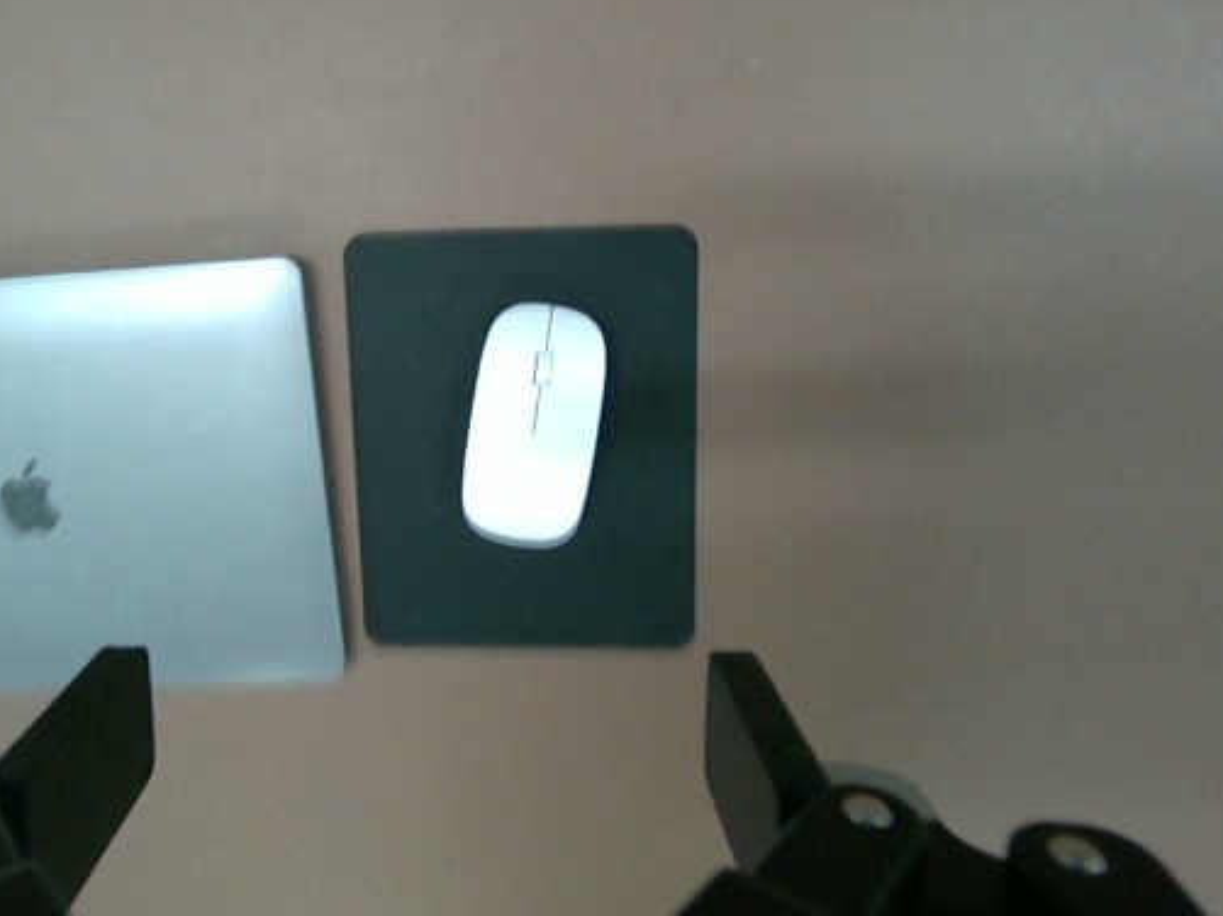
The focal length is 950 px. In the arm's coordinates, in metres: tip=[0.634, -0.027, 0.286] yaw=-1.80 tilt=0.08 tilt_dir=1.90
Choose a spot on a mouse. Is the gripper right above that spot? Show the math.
Mouse: at (534, 425)
Where the gripper would land: (507, 399)
Error right in the image: about 0.012 m
Error up in the image: about -0.013 m
Image right, in the arm's axes = (cos(yaw), sin(yaw)) = (cos(-1.80), sin(-1.80)) = (-0.227, -0.974)
Image up, in the arm's axes = (-sin(yaw), cos(yaw)) = (0.974, -0.227)
Move = error right * image right + error up * image up = 0.012 * (-0.227, -0.974) + (-0.013) * (0.974, -0.227) = (-0.015, -0.009) m
Target = tip + move = (0.634, -0.027) + (-0.015, -0.009) = (0.619, -0.036) m
Distance to move = sqrt((-0.015)^2 + (-0.009)^2) = 0.017 m
Lined up (within 0.02 m)? 0.017 < 0.02, so yes
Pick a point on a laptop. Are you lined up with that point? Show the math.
Laptop: at (30, 471)
Where the gripper would land: (507, 399)
Error right in the image: about -0.237 m
Error up in the image: about -0.037 m
Image right, in the arm's axes = (cos(yaw), sin(yaw)) = (cos(-1.80), sin(-1.80)) = (-0.227, -0.974)
Image up, in the arm's axes = (-sin(yaw), cos(yaw)) = (0.974, -0.227)
Move = error right * image right + error up * image up = -0.237 * (-0.227, -0.974) + (-0.037) * (0.974, -0.227) = (0.018, 0.239) m
Target = tip + move = (0.634, -0.027) + (0.018, 0.239) = (0.652, 0.212) m
Distance to move = sqrt(0.018^2 + 0.239^2) = 0.240 m
Lined up (within 0.02 m)? 0.240 >= 0.02, so no
